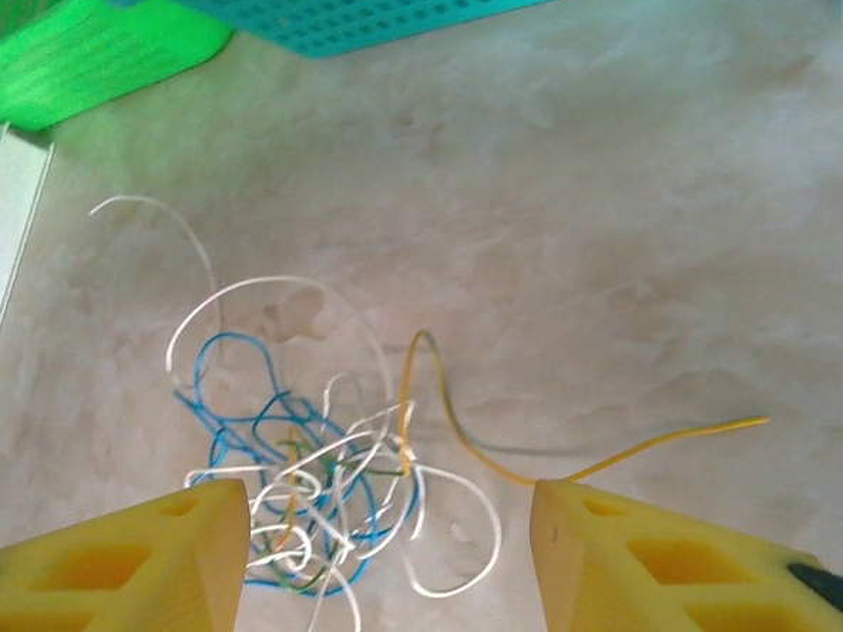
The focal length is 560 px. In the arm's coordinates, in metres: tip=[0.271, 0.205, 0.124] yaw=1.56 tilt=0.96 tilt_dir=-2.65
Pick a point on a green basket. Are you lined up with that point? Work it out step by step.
Green basket: at (32, 49)
Going straight down, the gripper lands at: (586, 504)
Offset right in the picture ≈ -0.268 m
Offset up in the picture ≈ 0.256 m
Picture right, in the arm's axes = (cos(yaw), sin(yaw)) = (cos(1.56), sin(1.56)) = (0.011, 1.000)
Picture up, in the arm's axes = (-sin(yaw), cos(yaw)) = (-1.000, 0.011)
Move = offset right · picture right + offset up · picture up = -0.268 · (0.011, 1.000) + 0.256 · (-1.000, 0.011) = (-0.259, -0.265) m
Goal = tip + move = (0.271, 0.205) + (-0.259, -0.265) = (0.012, -0.060) m
Length of the move = √((-0.259)² + (-0.265)²) = 0.371 m
Lined up (within 0.02 m)? 0.371 ≥ 0.02, so no
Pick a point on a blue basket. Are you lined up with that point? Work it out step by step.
Blue basket: at (322, 2)
Going straight down, the gripper lands at: (586, 504)
Offset right in the picture ≈ -0.072 m
Offset up in the picture ≈ 0.209 m
Picture right, in the arm's axes = (cos(yaw), sin(yaw)) = (cos(1.56), sin(1.56)) = (0.011, 1.000)
Picture up, in the arm's axes = (-sin(yaw), cos(yaw)) = (-1.000, 0.011)
Move = offset right · picture right + offset up · picture up = -0.072 · (0.011, 1.000) + 0.209 · (-1.000, 0.011) = (-0.210, -0.070) m
Goal = tip + move = (0.271, 0.205) + (-0.210, -0.070) = (0.061, 0.135) m
Length of the move = √((-0.210)² + (-0.070)²) = 0.221 m
Lined up (within 0.02 m)? 0.221 ≥ 0.02, so no
